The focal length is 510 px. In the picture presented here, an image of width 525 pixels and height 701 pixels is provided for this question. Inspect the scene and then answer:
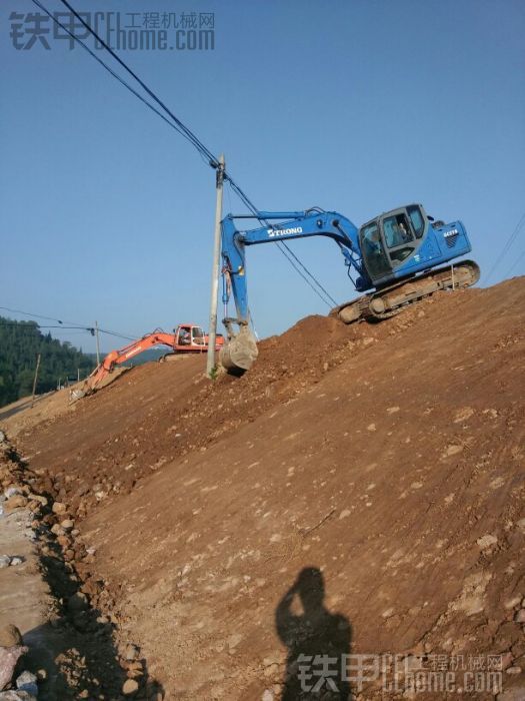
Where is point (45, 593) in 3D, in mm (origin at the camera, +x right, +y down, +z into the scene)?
(-2222, 2483, 5270)

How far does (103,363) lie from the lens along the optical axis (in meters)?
21.5

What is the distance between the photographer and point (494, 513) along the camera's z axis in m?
4.15

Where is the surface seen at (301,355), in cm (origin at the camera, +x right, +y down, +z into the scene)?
(89, 10, 1175)

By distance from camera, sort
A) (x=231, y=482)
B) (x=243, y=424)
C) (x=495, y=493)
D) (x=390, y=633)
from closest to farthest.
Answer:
(x=390, y=633)
(x=495, y=493)
(x=231, y=482)
(x=243, y=424)

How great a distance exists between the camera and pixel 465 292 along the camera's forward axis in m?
12.1

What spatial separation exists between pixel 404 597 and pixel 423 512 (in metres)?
0.97

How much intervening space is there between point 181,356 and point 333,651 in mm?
21070

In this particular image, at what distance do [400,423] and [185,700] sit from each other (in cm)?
394

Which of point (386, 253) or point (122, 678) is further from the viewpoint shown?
point (386, 253)

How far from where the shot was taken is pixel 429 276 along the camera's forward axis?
13250mm

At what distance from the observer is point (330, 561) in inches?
184

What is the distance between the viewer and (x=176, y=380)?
1811 centimetres

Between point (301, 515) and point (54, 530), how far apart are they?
4224mm

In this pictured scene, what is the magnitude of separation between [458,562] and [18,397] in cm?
7723

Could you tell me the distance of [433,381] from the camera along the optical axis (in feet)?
24.7

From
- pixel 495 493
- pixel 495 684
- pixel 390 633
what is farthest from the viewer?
pixel 495 493

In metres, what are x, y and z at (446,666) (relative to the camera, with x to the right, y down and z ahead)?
(1.14, 1.95, 3.18)

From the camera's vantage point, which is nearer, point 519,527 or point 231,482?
point 519,527

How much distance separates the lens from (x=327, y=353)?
1158 centimetres

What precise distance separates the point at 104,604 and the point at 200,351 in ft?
65.7

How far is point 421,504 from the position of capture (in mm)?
4789
